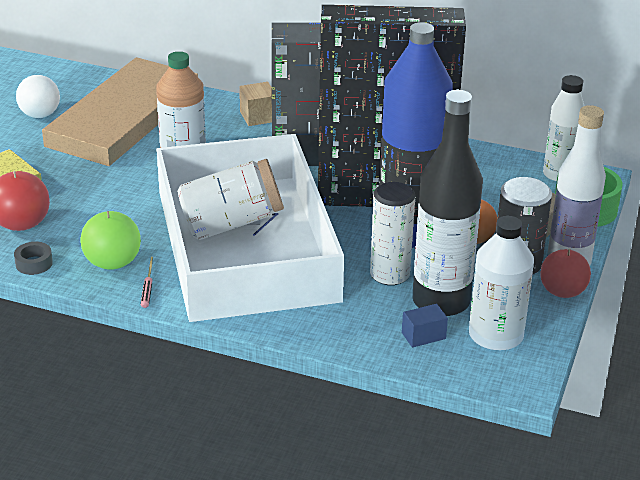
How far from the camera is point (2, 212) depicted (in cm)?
181.3

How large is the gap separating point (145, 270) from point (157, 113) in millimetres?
374

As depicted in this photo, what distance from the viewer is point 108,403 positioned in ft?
8.232

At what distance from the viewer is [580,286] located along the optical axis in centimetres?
172.5

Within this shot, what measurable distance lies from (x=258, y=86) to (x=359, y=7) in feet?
1.162

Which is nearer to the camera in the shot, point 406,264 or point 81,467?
point 406,264

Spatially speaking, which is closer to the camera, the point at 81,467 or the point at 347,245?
the point at 347,245

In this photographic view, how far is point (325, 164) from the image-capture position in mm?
1877

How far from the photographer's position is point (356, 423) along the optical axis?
8.122 feet

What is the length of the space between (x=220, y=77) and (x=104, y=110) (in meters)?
0.351

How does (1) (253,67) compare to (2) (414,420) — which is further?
(2) (414,420)

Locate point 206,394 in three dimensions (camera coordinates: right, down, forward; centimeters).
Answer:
(-21.4, 29.1, 253.3)

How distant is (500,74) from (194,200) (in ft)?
2.092

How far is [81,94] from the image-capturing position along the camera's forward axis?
2164 millimetres

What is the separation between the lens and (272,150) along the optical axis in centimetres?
193.4

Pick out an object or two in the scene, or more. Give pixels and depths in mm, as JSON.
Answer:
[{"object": "block", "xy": [256, 103], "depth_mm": 2074}, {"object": "box", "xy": [110, 115], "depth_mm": 2051}]

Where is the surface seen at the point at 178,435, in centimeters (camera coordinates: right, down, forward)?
(-25.7, 35.5, 244.3)

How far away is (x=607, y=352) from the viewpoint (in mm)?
2409
